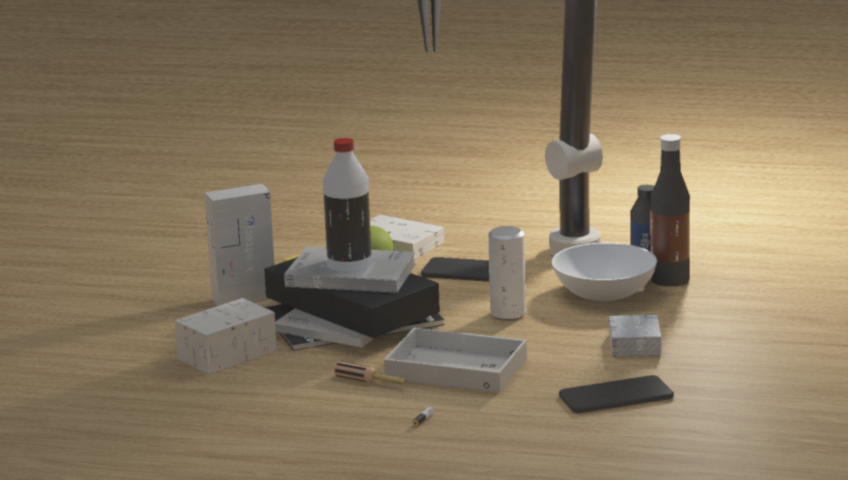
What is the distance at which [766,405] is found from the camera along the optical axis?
313.8cm

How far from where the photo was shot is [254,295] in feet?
11.66

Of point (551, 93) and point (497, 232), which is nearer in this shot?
point (497, 232)

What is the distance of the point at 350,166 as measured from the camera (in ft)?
11.07

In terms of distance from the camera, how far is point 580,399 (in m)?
3.16

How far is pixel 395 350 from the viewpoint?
328.9cm

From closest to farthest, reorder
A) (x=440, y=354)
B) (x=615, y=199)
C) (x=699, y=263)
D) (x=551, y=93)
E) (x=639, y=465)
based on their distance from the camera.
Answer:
(x=639, y=465) < (x=440, y=354) < (x=699, y=263) < (x=615, y=199) < (x=551, y=93)

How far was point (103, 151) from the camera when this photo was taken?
4.29m

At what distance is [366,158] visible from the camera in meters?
4.20

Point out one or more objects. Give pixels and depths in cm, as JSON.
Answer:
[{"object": "bowl", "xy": [604, 270], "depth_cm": 359.0}, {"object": "can", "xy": [507, 273], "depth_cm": 342.2}]

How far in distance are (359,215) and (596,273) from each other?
0.42 meters

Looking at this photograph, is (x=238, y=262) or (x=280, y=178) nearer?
(x=238, y=262)

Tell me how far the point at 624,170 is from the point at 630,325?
30.91 inches

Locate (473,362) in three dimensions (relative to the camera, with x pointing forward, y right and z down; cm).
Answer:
(330.3, 7.1, 17.5)

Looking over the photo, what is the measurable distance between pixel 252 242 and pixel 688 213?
0.67 metres

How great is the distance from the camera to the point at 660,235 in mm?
3535

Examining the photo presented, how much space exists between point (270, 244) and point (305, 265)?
11.2cm

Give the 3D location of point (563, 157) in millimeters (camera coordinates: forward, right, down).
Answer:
(3617, 218, -129)
